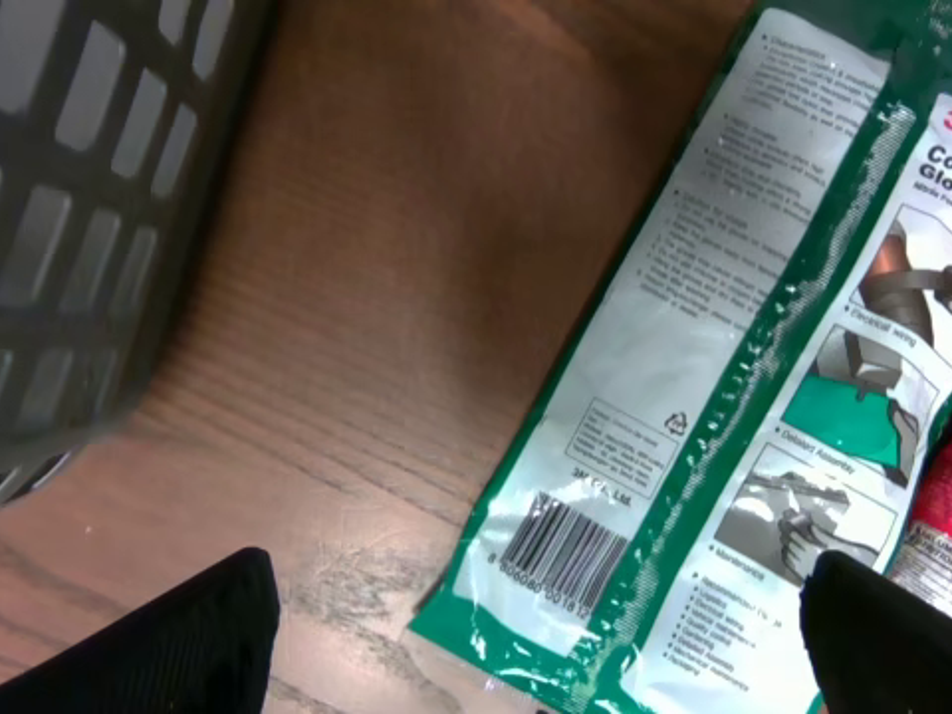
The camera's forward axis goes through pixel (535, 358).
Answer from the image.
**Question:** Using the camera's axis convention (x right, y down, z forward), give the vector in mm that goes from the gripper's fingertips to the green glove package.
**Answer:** (130, -110, 130)

